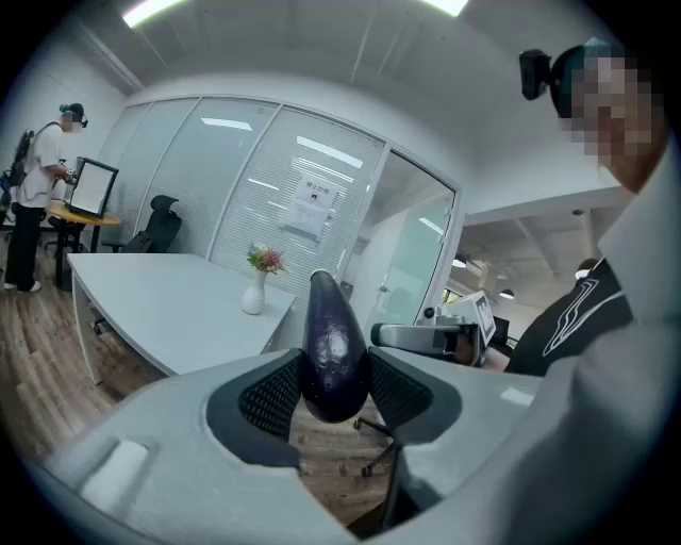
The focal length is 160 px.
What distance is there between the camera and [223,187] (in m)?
1.140

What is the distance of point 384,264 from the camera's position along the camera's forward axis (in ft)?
5.154

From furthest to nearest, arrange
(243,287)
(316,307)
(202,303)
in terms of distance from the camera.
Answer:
(243,287) → (202,303) → (316,307)

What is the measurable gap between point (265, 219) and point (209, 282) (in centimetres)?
67.6

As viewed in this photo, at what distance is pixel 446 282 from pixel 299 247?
150.7cm

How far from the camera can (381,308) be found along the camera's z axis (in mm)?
1633

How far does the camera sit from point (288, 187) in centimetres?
123.2

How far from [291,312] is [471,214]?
2149mm

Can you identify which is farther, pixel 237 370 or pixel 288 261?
pixel 288 261

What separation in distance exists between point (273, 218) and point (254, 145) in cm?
75.8

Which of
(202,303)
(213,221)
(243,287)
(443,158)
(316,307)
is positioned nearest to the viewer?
(316,307)

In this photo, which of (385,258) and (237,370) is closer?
(237,370)

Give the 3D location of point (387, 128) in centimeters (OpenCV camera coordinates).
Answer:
(50.8, -148.6, 131.1)

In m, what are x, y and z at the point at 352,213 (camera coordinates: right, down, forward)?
(0.117, -0.493, 1.334)

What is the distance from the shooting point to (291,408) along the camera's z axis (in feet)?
0.282

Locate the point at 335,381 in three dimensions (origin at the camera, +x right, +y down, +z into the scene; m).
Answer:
(-0.002, 0.072, 0.092)

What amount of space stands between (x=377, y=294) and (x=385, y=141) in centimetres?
156.9

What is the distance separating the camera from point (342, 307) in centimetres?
12.6

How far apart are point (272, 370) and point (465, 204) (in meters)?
2.237

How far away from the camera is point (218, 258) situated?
1.172m

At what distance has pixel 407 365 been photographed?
3.01 inches

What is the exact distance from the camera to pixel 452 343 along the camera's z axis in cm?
16.4

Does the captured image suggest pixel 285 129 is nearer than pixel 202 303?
No
